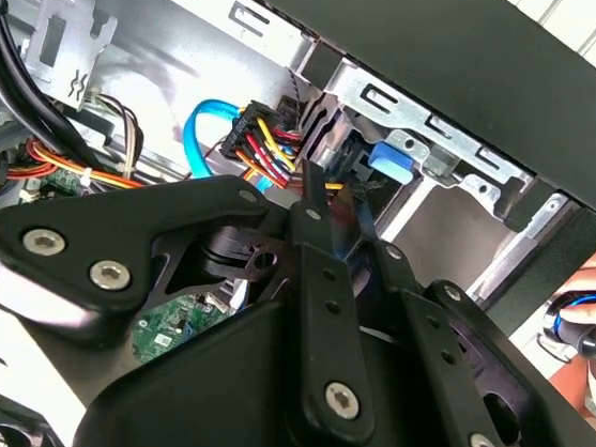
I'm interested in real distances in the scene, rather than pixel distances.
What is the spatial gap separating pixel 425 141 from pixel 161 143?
221mm

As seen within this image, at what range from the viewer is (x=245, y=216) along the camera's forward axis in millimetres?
105

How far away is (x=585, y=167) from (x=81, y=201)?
0.16m

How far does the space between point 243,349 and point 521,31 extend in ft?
0.40

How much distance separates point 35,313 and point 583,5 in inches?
14.09

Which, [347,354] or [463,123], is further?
[463,123]

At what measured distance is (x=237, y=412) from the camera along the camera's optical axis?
63mm

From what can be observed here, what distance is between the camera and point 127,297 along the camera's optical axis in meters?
0.07

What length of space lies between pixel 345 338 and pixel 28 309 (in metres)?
0.05

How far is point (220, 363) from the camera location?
69mm

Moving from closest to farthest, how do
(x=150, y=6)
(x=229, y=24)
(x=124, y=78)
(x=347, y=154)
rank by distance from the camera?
(x=229, y=24) < (x=347, y=154) < (x=150, y=6) < (x=124, y=78)

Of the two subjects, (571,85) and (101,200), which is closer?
(101,200)

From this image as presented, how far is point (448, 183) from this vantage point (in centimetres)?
16.4

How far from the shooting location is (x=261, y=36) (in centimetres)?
12.6

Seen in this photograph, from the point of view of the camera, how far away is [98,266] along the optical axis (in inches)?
2.76

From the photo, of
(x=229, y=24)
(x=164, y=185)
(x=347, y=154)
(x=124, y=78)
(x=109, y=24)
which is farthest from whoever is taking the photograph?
(x=124, y=78)

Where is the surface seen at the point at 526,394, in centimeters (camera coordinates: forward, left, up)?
(9.2, -5.0, -3.7)

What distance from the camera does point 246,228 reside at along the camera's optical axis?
109 millimetres

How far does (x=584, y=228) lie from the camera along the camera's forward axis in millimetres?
156

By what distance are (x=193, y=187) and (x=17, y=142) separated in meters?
0.21

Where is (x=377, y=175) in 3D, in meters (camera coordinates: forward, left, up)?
(0.166, -0.031, 0.019)

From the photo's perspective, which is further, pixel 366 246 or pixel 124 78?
pixel 124 78

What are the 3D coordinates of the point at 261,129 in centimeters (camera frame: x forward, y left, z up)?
(16.3, 1.4, 3.6)
